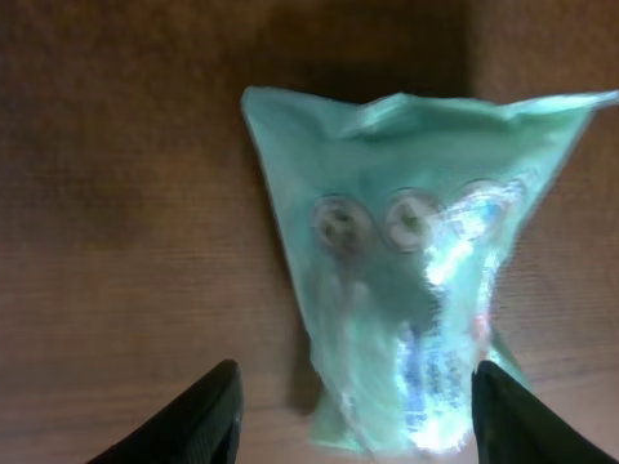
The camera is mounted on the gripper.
1. Still short of the green wipes sachet seen at (409, 175) after the jaws advance 3 centimetres straight ahead?
No.
2. The gripper must shift which way to line up with the green wipes sachet seen at (409, 175), left or right?
Right.
